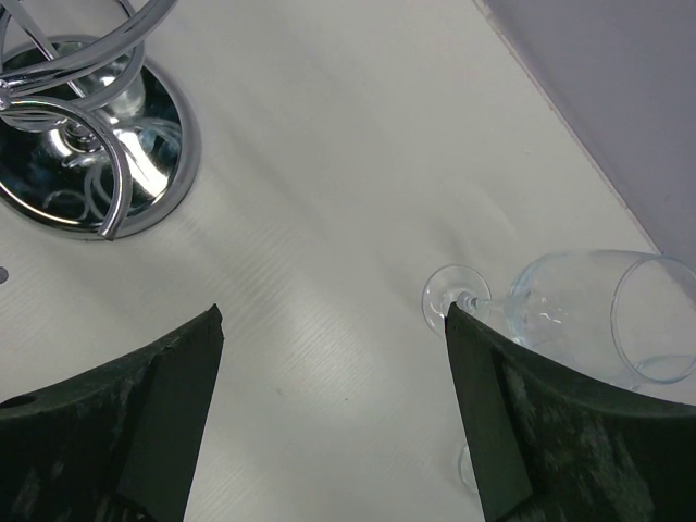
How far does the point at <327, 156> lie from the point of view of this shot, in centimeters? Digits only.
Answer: 37
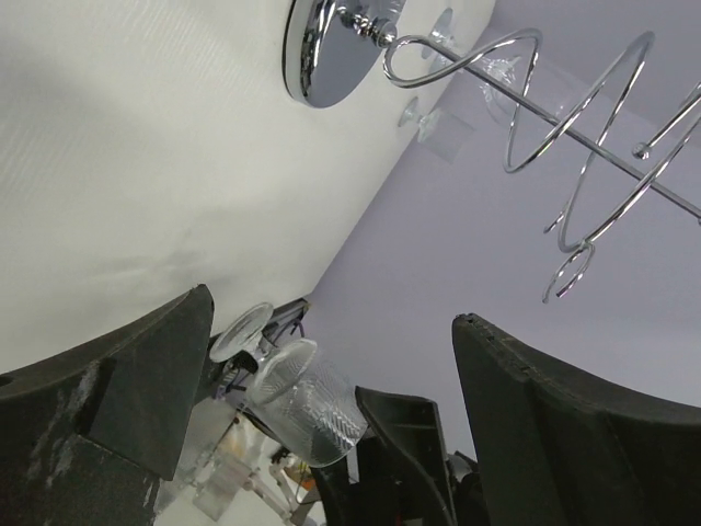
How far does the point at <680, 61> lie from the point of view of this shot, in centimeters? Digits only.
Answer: 69
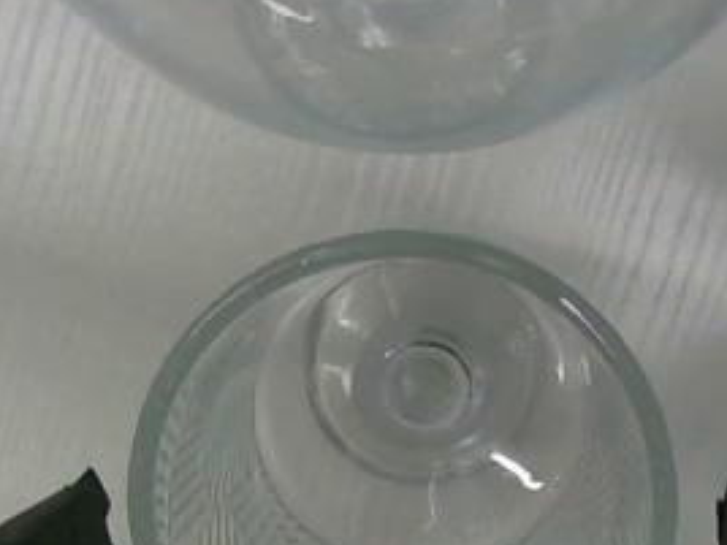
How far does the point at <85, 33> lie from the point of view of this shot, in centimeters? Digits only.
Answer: 24
